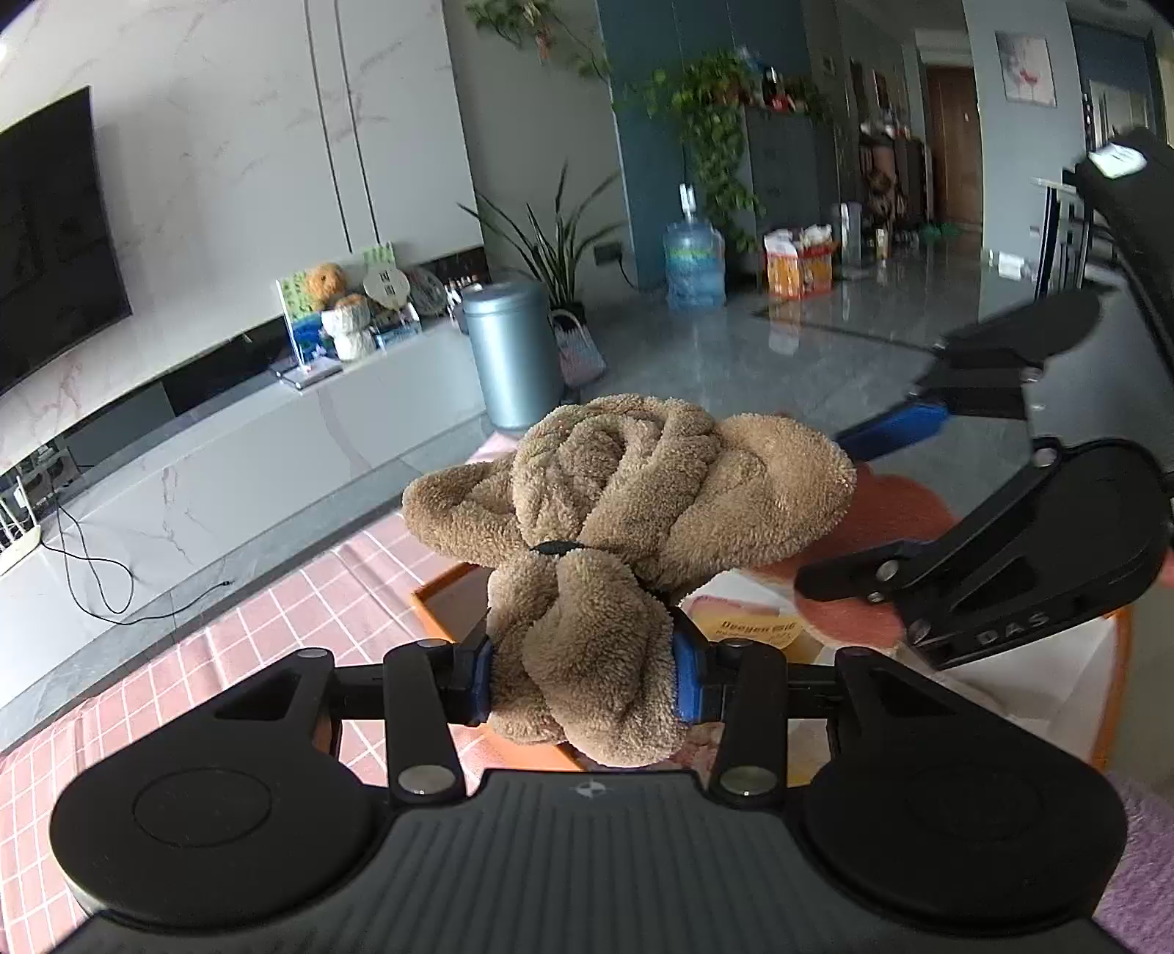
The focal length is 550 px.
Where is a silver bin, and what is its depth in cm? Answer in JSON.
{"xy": [511, 357], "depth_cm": 146.8}
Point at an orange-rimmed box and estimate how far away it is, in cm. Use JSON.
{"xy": [434, 610], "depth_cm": 23.8}
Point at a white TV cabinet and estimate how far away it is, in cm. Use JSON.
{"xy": [221, 456], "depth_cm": 115.1}
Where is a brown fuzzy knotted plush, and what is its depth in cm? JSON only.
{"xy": [632, 500], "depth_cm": 13.3}
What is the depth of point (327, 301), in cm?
136.5
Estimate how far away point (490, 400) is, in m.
1.58
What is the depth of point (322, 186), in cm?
129.9
